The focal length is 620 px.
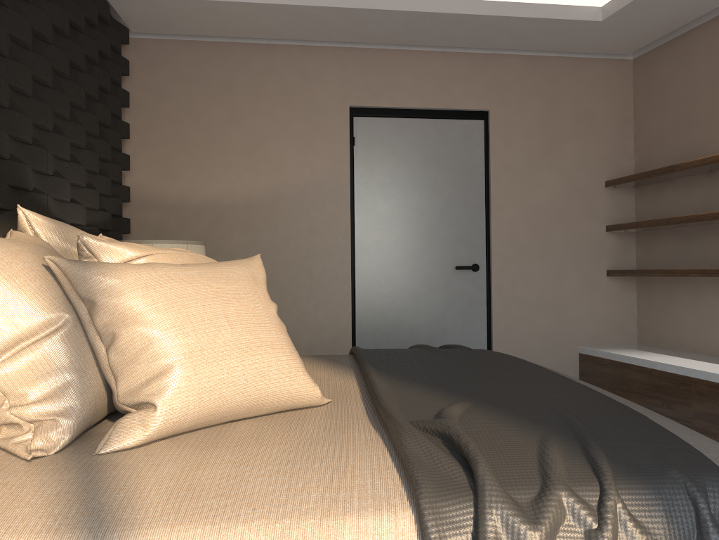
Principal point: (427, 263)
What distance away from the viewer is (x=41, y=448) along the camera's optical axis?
3.71ft

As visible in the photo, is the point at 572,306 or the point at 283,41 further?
the point at 572,306

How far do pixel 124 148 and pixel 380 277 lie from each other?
74.2 inches

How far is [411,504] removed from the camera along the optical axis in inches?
39.4

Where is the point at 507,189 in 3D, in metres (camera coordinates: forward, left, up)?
(4.44, -0.57, 0.53)

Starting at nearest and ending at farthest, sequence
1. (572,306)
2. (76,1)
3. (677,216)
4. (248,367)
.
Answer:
(248,367) → (76,1) → (677,216) → (572,306)

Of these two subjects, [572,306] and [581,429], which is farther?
[572,306]

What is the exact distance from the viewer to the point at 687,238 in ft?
13.4

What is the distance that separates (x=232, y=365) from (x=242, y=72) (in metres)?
3.37

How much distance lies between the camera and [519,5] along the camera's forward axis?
3805 mm

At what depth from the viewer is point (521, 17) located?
381 centimetres

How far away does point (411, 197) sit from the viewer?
4.38 meters

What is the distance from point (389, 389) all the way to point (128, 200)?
118 inches

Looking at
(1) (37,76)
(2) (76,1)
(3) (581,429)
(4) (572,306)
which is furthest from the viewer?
(4) (572,306)

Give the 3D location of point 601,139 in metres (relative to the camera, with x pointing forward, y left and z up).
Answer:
(4.55, -1.28, 0.91)

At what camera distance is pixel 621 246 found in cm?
456

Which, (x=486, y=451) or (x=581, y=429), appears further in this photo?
(x=581, y=429)

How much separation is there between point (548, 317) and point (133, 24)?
3350 mm

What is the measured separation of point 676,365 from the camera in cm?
355

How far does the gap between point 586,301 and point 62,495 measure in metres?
3.94

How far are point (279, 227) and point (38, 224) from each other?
8.27ft

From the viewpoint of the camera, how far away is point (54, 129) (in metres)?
2.88

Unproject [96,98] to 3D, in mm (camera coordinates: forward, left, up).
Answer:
(3335, 1786, 894)
